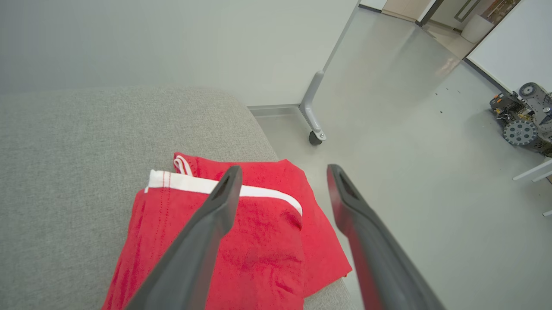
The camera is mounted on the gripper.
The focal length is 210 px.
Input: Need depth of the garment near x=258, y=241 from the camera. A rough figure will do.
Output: 22 cm
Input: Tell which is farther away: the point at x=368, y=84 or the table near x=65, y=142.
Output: the point at x=368, y=84
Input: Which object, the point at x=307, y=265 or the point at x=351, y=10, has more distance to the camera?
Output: the point at x=351, y=10
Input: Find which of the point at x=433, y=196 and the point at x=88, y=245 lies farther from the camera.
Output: the point at x=433, y=196
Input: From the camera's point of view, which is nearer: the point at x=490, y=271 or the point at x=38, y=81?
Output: the point at x=38, y=81
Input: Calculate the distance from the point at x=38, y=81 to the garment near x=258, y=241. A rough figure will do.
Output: 66 cm
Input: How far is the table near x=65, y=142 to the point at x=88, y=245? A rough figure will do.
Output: 13 cm
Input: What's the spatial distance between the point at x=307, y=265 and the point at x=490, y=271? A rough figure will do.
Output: 108 cm
